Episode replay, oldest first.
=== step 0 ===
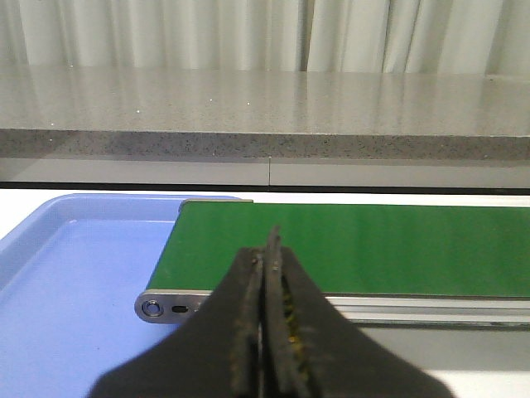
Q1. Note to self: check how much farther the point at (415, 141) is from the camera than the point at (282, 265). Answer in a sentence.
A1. The extra depth of the point at (415, 141) over the point at (282, 265) is 48.4 centimeters.

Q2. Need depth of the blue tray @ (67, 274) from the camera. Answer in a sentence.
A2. Along the camera's viewing axis, the blue tray @ (67, 274) is 42.5 centimeters out.

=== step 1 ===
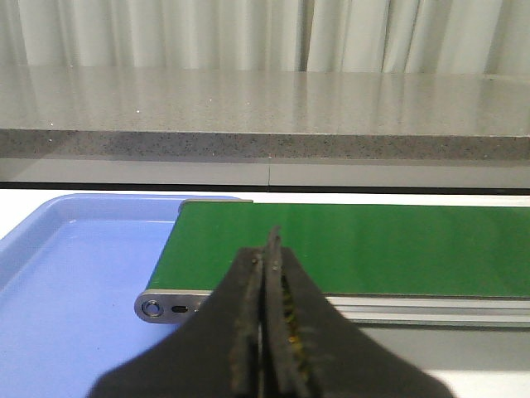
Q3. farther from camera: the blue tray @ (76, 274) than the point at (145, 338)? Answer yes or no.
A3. Yes

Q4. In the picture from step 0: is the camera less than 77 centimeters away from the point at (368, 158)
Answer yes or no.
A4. Yes

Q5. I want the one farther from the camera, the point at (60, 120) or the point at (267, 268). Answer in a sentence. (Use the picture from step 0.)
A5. In terms of distance to the camera, between the point at (60, 120) and the point at (267, 268) the larger belongs to the point at (60, 120).

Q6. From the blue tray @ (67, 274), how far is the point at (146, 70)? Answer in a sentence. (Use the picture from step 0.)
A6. The point at (146, 70) lies at a distance from the blue tray @ (67, 274) of about 76.5 centimeters.

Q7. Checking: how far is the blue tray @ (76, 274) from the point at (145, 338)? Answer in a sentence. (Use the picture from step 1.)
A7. The blue tray @ (76, 274) and the point at (145, 338) are 12.9 centimeters apart.

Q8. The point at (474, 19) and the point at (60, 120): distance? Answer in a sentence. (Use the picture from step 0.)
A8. distance from the point at (474, 19) to the point at (60, 120) is roughly 100.1 centimeters

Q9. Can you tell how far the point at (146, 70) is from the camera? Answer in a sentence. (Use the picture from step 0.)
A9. The distance between the lens and the point at (146, 70) is 107.5 centimeters.

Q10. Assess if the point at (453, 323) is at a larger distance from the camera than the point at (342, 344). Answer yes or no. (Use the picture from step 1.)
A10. Yes

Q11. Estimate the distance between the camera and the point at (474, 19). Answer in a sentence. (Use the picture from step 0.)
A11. In camera coordinates, the point at (474, 19) has a depth of 104.8 centimeters.

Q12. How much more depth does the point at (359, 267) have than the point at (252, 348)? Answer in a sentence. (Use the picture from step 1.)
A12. The front-to-back separation from the point at (252, 348) back to the point at (359, 267) is 26.3 centimeters.

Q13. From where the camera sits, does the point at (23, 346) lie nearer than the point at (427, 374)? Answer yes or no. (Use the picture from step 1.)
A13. No

